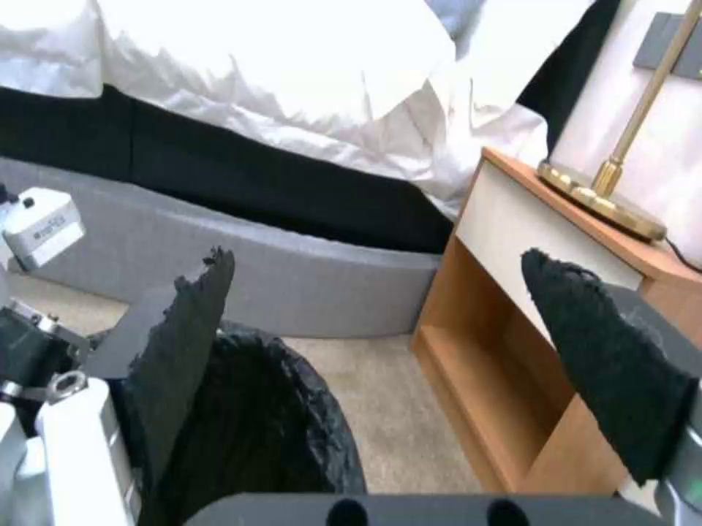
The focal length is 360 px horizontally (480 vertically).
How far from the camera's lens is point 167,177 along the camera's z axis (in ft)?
2.23

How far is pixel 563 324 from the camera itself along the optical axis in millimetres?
103

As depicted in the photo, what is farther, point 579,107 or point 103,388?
point 579,107

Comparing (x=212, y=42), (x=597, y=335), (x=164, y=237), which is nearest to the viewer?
(x=597, y=335)

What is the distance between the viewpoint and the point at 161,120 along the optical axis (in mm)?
639

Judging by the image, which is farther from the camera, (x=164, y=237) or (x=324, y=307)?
(x=324, y=307)

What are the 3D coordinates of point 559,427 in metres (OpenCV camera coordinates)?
(0.346, 0.205, 0.591)

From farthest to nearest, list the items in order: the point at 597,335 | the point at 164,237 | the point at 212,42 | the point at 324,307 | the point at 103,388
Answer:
the point at 324,307 → the point at 164,237 → the point at 212,42 → the point at 597,335 → the point at 103,388

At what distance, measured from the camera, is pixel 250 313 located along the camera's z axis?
77.4 cm

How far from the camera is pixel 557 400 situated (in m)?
0.89

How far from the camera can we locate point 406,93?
0.60 m

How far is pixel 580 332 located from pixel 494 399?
81.2cm

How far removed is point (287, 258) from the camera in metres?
0.74

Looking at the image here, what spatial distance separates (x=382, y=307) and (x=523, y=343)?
425 mm

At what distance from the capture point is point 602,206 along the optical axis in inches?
23.89

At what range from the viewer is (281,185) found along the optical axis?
74.7 centimetres

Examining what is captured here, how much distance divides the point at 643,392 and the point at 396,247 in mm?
825

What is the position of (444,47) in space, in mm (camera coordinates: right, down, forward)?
(157, -276, 604)

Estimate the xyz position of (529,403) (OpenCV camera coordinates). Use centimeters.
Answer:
(42.9, 25.5, 85.8)

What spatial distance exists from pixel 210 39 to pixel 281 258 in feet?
1.05

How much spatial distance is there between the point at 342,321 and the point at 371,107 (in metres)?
0.40

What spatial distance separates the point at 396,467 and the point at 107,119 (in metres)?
0.71
